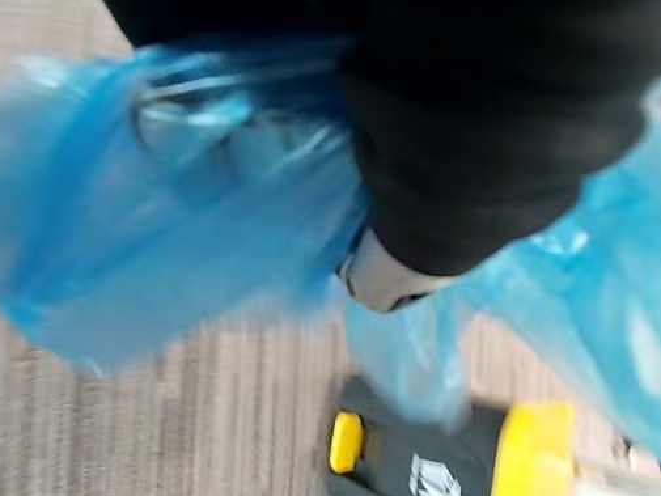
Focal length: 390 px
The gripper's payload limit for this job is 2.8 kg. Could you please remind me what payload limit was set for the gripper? The gripper's payload limit is 2.8 kg.
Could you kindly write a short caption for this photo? A black-sleeved arm among translucent blue plastic, above a black and yellow object on a striped surface.
What's the range from the camera to the blue bag located at (x=135, y=220)? Report lengths in meters. Approximately 0.095 m.
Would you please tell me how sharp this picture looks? Quite blurry, with motion blur.
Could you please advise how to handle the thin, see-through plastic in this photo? Please grip it gently and lift it slowly, as thin plastic can tear or snag.
